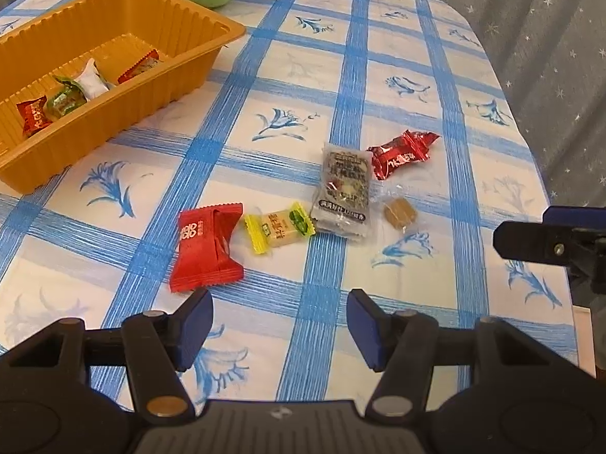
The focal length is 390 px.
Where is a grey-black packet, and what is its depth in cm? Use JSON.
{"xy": [342, 191], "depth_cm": 28.2}
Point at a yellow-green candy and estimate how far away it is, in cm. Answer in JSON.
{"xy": [280, 230], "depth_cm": 26.7}
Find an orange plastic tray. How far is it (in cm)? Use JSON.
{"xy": [208, 55], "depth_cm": 33.5}
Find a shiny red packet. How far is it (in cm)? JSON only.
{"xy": [399, 155], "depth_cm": 32.7}
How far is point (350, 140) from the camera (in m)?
0.352
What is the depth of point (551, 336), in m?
0.237
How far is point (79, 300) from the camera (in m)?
0.227
